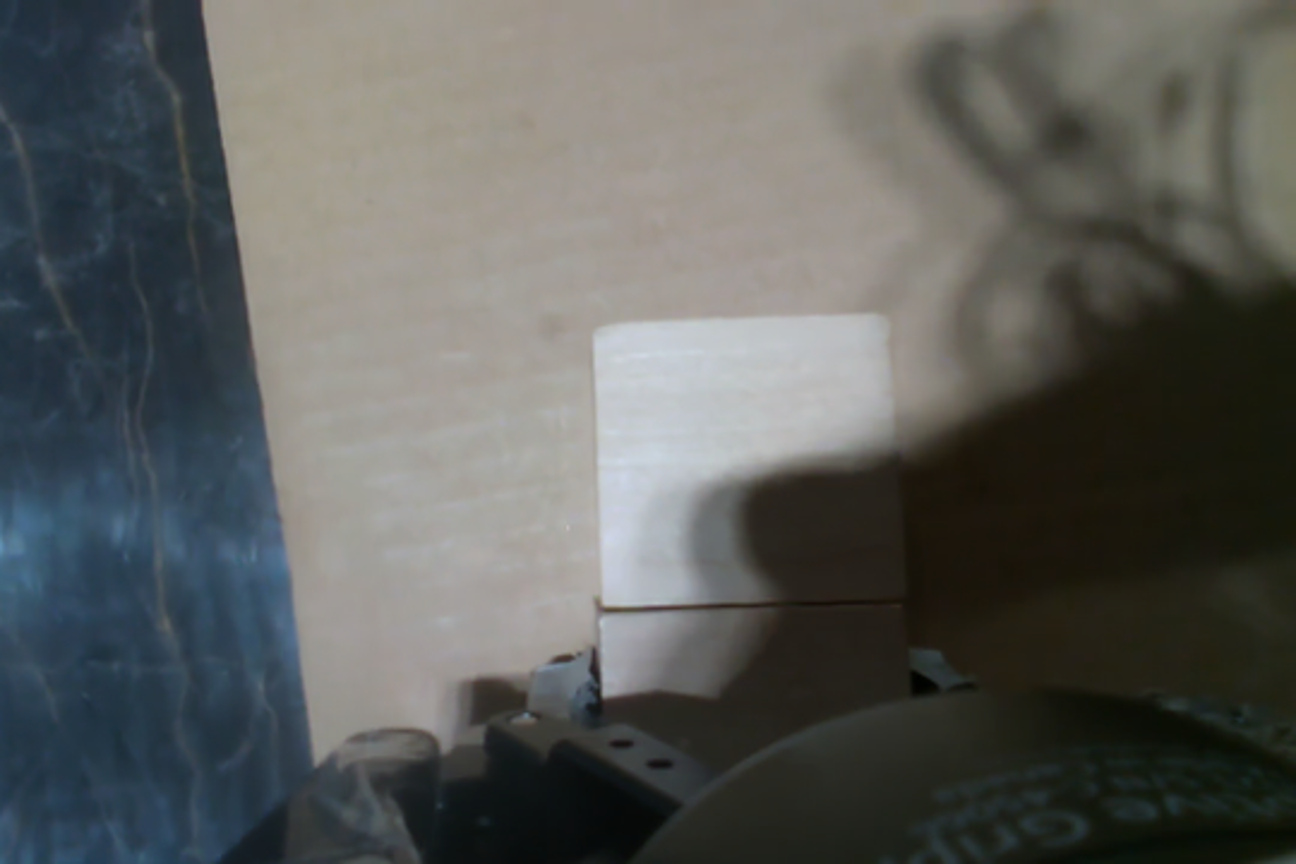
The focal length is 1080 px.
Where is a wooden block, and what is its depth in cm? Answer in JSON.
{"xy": [723, 675], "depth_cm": 17.4}
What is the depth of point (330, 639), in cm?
23.2
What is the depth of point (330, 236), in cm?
24.1
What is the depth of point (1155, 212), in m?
0.228
